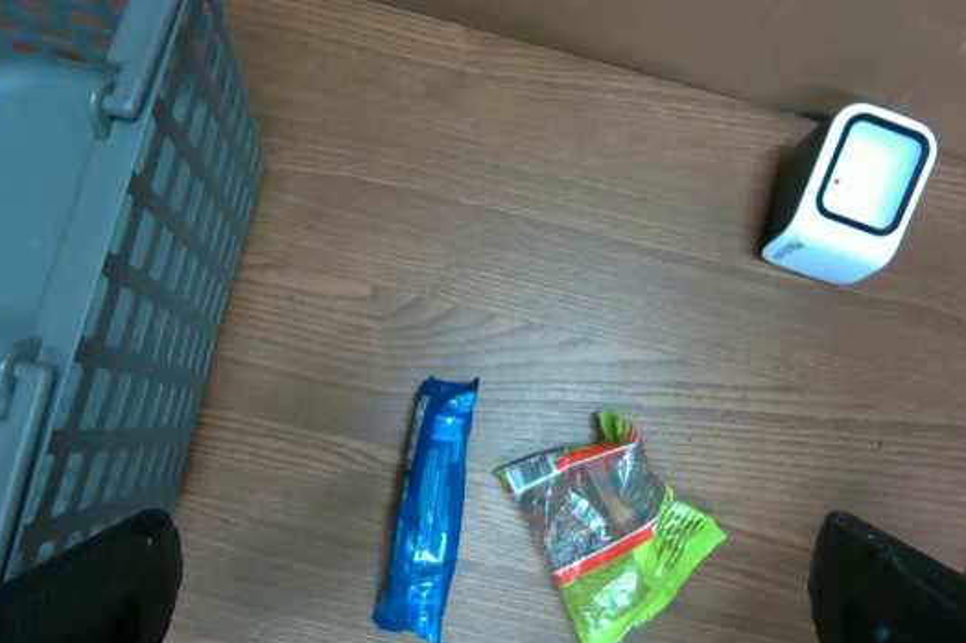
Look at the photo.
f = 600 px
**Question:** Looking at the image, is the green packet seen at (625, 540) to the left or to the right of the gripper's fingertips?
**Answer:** Right.

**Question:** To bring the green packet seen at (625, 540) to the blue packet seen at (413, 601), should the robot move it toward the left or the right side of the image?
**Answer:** Left.

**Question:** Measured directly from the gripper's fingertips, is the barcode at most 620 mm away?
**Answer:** Yes.

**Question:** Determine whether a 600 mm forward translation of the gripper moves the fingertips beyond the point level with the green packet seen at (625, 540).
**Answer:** Yes.

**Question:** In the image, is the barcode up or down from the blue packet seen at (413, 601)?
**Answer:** Up.

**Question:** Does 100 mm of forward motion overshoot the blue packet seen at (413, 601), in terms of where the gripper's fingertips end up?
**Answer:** No.

